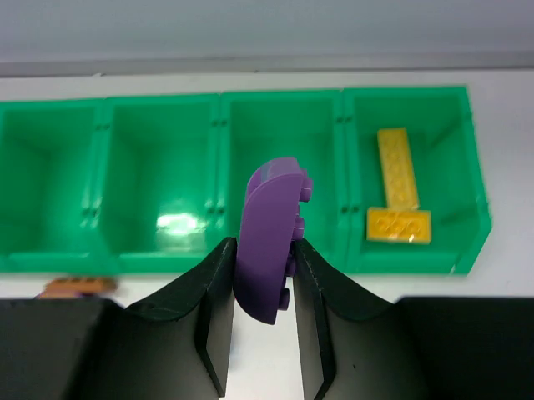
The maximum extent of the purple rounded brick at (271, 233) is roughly 6.5 centimeters.
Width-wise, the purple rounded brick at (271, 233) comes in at 1.9 centimeters.
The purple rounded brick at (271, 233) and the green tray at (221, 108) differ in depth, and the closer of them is the purple rounded brick.
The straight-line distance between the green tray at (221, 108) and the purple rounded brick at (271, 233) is 23.2 centimeters.
